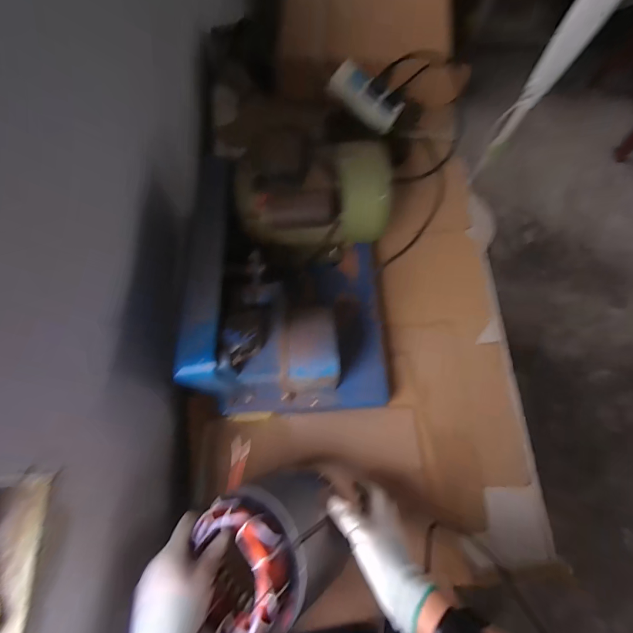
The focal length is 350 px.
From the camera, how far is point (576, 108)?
1.76m

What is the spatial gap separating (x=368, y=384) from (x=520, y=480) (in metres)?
0.29

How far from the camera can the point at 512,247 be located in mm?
1552

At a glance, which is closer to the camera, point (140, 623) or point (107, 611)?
point (140, 623)

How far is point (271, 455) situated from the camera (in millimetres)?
558

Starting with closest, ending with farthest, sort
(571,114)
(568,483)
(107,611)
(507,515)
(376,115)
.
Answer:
(107,611) < (507,515) < (376,115) < (568,483) < (571,114)

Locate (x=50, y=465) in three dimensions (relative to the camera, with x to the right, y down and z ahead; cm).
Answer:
(-23.9, 13.4, 31.9)

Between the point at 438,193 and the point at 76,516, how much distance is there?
2.522 feet

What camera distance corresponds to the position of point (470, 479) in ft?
1.88

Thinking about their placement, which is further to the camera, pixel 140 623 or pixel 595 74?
pixel 595 74

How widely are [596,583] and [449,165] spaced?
1.50 metres

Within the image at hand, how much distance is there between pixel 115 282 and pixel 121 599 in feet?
1.21

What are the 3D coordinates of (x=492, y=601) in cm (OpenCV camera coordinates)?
(24.4, 39.5, 49.1)

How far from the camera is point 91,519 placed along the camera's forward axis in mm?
383

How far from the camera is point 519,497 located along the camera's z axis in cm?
56.1

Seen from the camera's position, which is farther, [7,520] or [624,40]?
[624,40]

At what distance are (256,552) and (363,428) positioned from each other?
0.28 meters

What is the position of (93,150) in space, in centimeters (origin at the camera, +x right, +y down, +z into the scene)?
(-19.5, -14.6, 31.0)

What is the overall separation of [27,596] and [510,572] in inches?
22.99

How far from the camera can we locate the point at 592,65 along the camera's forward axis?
1.67 meters

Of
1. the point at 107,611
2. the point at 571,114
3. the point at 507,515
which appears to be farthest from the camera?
the point at 571,114

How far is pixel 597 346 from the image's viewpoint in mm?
1364

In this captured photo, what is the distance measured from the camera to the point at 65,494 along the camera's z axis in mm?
342
